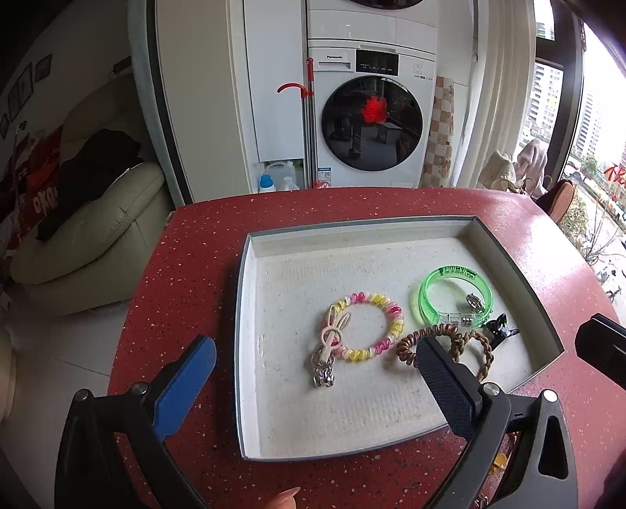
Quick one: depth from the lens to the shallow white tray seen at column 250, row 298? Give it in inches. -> Estimated at 8.9 in.
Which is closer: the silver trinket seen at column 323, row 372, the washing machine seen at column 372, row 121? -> The silver trinket.
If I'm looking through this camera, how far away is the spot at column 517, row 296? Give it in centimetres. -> It's 20.1 cm away.
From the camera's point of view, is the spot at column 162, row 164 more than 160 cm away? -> No.
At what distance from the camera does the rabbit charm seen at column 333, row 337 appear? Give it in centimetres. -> Estimated at 18.9 cm.
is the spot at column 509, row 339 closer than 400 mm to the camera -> Yes.
